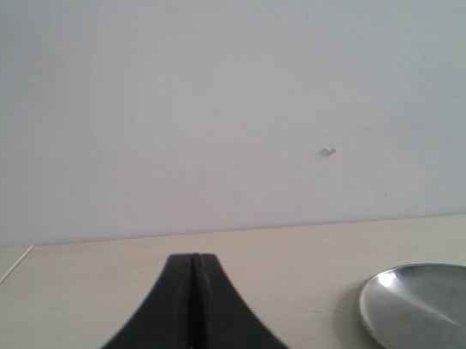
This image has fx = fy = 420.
[request] The distance from the gripper fingertips to the plate at pixel (411, 305) is what, in cm?
[reply] 43.1 centimetres
